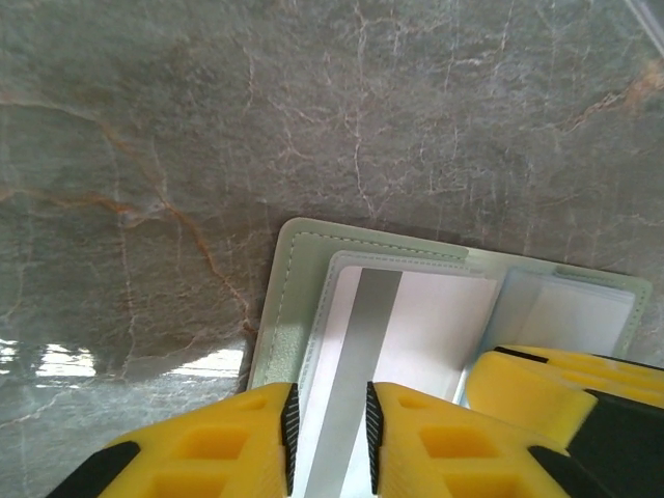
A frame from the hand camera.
The photo places the point at <408, 425> at a depth of seven centimetres.
Measured point to point, the point at <408, 425> and the point at <572, 422> are five centimetres apart.
Seen from the camera, the point at <572, 422> lies at a depth of nine centimetres.
The distance from the camera to the point at <597, 248> is fifteen centimetres.
The distance from the camera to the point at <548, 215> comes out to fourteen centimetres.
